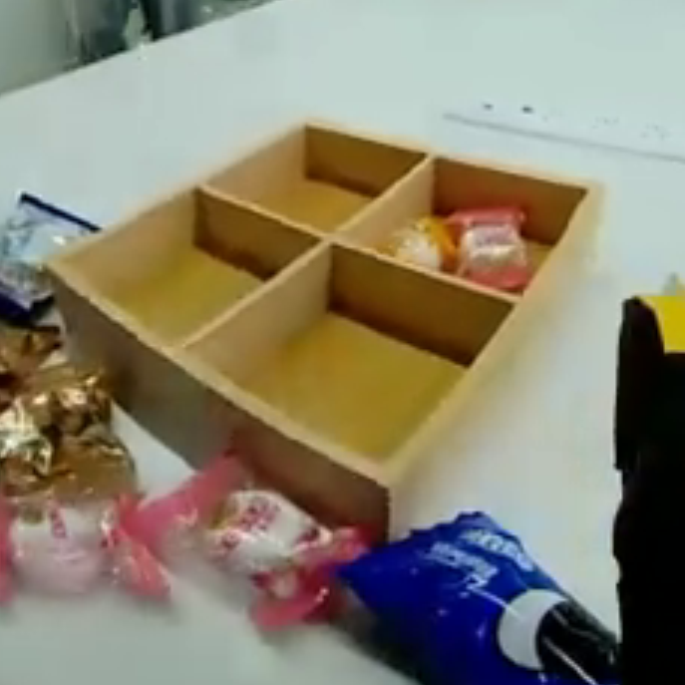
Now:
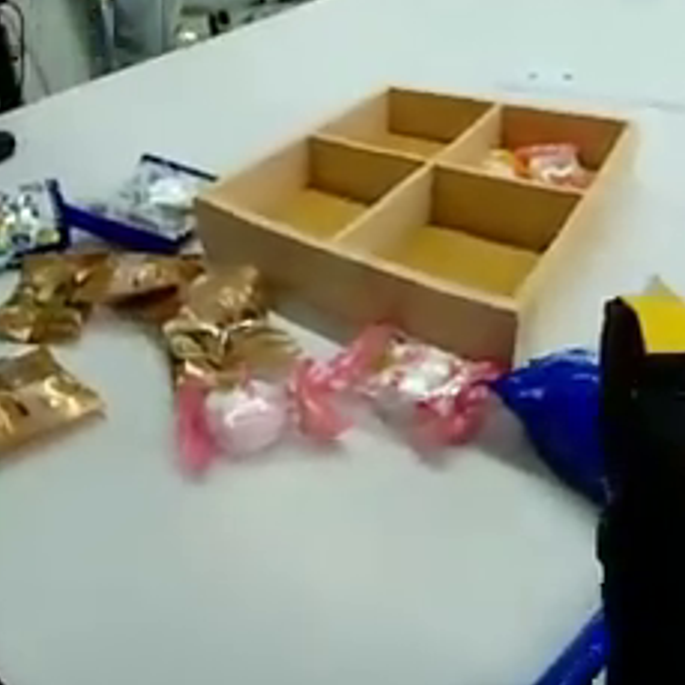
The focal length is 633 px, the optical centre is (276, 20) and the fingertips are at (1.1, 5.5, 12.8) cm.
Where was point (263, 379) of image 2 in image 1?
[77, 511]
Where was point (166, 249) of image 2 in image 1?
[18, 319]
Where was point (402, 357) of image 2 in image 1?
[244, 510]
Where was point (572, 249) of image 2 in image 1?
[505, 357]
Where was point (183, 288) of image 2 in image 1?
[25, 373]
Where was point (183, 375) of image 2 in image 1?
[4, 483]
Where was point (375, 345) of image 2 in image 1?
[216, 488]
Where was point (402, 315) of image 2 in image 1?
[257, 450]
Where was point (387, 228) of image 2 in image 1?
[256, 331]
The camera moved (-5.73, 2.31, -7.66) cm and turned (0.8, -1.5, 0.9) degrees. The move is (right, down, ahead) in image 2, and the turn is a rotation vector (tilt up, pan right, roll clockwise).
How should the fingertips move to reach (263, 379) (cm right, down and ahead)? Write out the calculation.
Match in image 1: (77, 511)
Lens distortion: too large to triangulate
Depth: about 24.6 cm
Right of the camera: about -0.6 cm
Down from the camera: about 15.8 cm
From the fingertips = (right, down, depth) - fingertips = (-0.6, 15.8, 24.6) - (1.1, 5.5, 12.8) = (-1.7, 10.3, 11.8) cm
Would closing now pinch that exact spot? no
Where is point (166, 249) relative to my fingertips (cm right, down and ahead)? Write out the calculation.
Match in image 1: (18, 319)
Lens distortion: too large to triangulate
Depth: about 36.7 cm
Right of the camera: about -6.8 cm
Down from the camera: about 14.1 cm
From the fingertips = (right, down, depth) - fingertips = (-6.8, 14.1, 36.7) - (1.1, 5.5, 12.8) = (-7.9, 8.6, 23.9) cm
Would closing now pinch that exact spot? no
